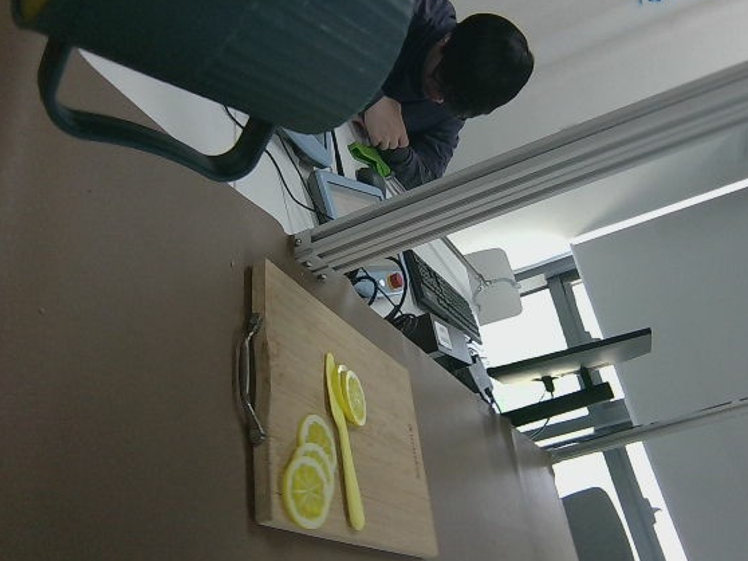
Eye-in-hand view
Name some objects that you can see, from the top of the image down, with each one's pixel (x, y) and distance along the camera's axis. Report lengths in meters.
green cloth: [370, 156]; 1.398 m
black keyboard: [429, 289]; 1.448 m
wooden cutting board: [295, 336]; 0.597 m
black power supply box: [441, 341]; 1.251 m
black computer monitor: [593, 354]; 1.245 m
lemon slice: [353, 401]; 0.640 m
lemon slice: [313, 428]; 0.560 m
lemon slice: [311, 450]; 0.537 m
lemon slice: [304, 494]; 0.507 m
yellow knife: [354, 505]; 0.578 m

